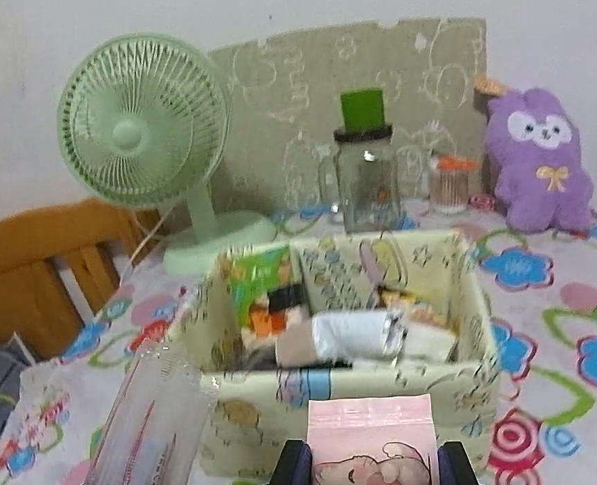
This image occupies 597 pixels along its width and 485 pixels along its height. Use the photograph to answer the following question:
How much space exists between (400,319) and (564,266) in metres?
0.280

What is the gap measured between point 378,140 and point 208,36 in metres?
0.326

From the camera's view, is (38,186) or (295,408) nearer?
(295,408)

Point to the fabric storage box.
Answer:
(474, 289)

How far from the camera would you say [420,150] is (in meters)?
0.621

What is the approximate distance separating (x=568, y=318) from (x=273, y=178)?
0.484 m

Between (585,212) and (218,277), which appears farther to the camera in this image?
(585,212)

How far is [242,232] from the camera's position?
0.598m

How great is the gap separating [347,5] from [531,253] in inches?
16.64

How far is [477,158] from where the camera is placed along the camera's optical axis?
23.90 inches

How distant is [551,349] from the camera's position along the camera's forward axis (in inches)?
11.62

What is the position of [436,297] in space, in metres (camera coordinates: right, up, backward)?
(0.108, -0.041, -0.320)

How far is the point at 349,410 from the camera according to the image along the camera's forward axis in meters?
0.120

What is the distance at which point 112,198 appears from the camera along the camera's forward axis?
49.9 cm

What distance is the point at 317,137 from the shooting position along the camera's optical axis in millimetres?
643

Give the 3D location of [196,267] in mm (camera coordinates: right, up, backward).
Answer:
(-136, -28, -560)

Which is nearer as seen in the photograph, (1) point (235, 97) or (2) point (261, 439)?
(2) point (261, 439)

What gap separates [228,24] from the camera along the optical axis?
583mm
